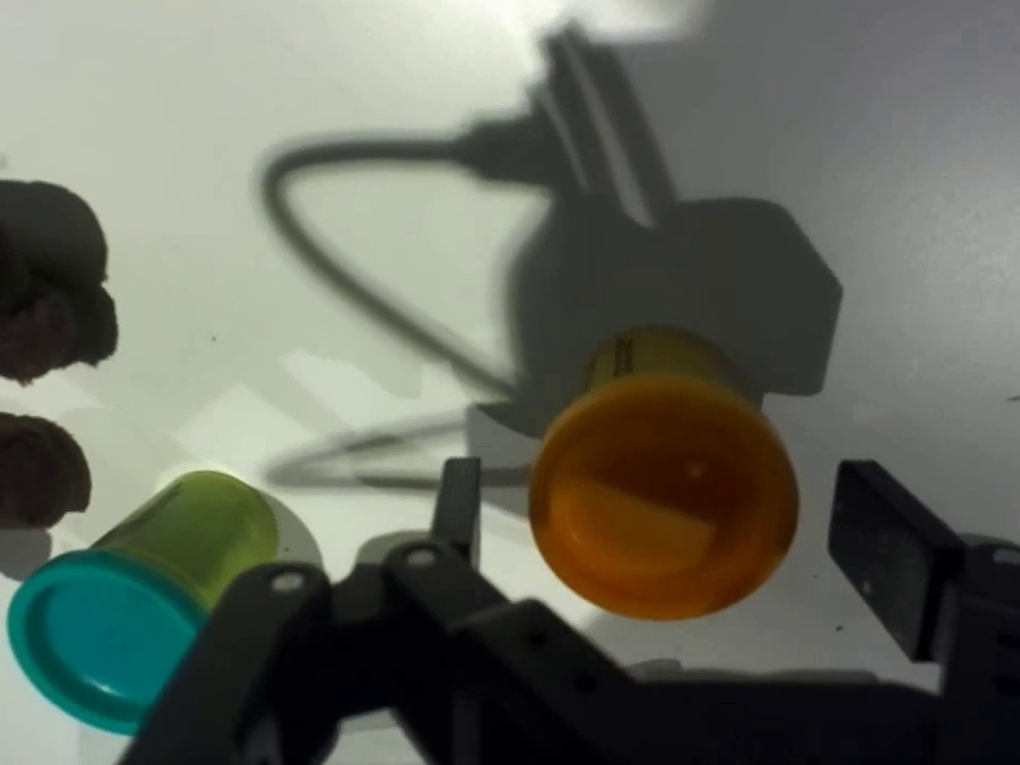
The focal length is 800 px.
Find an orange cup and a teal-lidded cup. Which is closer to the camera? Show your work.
Orange cup: pixel (662, 487), depth ≈ 15.4 cm
Teal-lidded cup: pixel (115, 601), depth ≈ 18.7 cm
Depths: 15.4 < 18.7
Closer: orange cup
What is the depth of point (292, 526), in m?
0.238
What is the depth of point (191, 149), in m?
0.192
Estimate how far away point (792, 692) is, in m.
0.094
